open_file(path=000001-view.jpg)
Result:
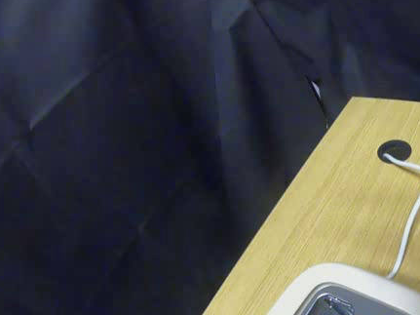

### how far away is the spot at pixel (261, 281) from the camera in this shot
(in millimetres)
404 mm

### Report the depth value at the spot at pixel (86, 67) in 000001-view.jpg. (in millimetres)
645 mm

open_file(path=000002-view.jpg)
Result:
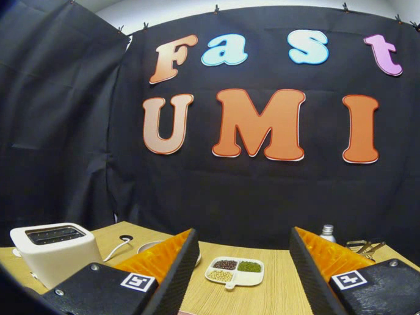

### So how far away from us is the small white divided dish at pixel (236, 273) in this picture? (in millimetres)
451 mm

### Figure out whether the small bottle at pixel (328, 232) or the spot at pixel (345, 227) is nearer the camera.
The small bottle at pixel (328, 232)

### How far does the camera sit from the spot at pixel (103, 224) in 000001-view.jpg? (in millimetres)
709 mm

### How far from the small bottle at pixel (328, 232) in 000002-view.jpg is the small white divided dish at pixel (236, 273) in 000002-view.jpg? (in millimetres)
271 mm

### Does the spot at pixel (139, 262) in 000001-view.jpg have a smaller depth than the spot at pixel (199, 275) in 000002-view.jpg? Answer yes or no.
No

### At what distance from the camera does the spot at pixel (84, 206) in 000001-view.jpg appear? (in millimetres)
682 mm

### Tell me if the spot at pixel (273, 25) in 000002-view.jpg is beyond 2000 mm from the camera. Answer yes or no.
No

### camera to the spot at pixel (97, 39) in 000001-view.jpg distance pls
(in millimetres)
643 mm

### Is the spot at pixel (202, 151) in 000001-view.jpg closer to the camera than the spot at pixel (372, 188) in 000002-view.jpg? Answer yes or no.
No

